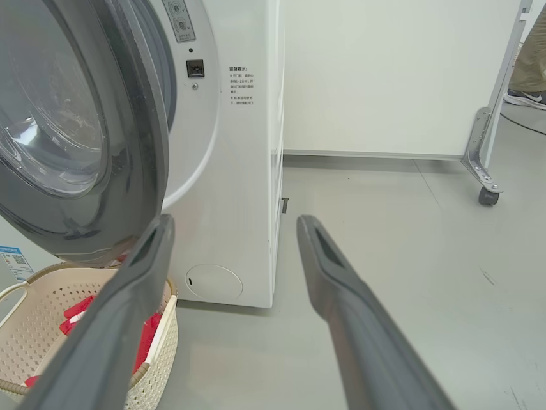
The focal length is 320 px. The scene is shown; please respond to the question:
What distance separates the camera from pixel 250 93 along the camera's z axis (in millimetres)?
366

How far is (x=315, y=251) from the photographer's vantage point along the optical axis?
0.289 feet

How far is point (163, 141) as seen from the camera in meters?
0.247

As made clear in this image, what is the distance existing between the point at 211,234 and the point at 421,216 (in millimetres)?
641

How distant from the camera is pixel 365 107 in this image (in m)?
0.974

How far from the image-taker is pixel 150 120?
22.9cm

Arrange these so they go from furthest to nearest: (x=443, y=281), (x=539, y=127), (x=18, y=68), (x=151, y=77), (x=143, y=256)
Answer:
1. (x=539, y=127)
2. (x=443, y=281)
3. (x=18, y=68)
4. (x=151, y=77)
5. (x=143, y=256)

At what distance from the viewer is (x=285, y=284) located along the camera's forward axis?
68.5 cm

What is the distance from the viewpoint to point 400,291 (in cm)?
69.2

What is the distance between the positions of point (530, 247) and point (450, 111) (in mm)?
404

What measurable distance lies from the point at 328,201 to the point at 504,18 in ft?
2.003

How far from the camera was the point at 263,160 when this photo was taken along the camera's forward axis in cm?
41.7

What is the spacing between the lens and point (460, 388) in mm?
533

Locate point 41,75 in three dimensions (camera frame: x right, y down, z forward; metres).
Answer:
(-0.325, -0.183, 0.390)

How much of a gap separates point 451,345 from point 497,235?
0.387 meters

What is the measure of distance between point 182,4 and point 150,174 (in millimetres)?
207

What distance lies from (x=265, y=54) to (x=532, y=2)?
0.825 m

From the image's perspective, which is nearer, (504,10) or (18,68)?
(18,68)

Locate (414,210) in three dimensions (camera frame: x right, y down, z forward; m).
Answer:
(0.381, 0.014, 0.931)

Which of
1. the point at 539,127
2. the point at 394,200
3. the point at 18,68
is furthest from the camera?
the point at 539,127

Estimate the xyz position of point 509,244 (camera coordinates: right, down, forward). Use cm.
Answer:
(54.9, 9.2, 82.4)

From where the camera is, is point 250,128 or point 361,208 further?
point 361,208

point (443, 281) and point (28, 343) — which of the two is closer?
point (28, 343)
